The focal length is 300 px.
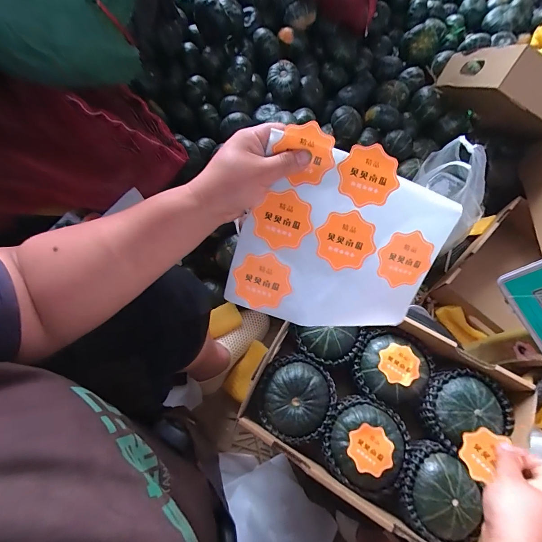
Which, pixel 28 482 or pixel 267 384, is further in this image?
pixel 267 384

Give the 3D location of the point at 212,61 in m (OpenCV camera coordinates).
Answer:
(-0.171, -0.617, 0.873)

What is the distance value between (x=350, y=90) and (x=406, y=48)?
0.820 ft

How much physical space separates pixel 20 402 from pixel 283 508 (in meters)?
0.59

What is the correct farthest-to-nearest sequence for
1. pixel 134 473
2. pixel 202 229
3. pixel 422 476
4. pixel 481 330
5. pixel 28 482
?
pixel 481 330, pixel 422 476, pixel 202 229, pixel 134 473, pixel 28 482

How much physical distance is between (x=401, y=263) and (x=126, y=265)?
27.1cm

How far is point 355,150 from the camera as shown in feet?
0.94

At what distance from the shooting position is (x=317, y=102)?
94.6cm

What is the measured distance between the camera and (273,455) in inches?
25.17

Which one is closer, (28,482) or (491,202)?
(28,482)

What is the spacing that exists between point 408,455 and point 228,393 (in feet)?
1.30

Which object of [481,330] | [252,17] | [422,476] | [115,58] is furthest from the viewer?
[252,17]

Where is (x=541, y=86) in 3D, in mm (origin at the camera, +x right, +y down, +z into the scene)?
(604, -412, 662)

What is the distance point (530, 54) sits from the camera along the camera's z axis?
0.62 metres

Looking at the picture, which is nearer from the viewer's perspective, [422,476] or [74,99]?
[422,476]

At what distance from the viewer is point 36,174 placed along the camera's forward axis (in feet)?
1.82

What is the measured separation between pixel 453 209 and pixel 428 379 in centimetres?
28.3

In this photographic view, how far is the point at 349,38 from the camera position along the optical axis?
96.8 centimetres

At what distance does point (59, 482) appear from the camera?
0.18 meters

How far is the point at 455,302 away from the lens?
72.8cm

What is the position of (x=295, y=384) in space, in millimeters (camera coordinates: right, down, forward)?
(36, 169, 440)

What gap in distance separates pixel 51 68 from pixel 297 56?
716mm

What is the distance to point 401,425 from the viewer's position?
437 mm
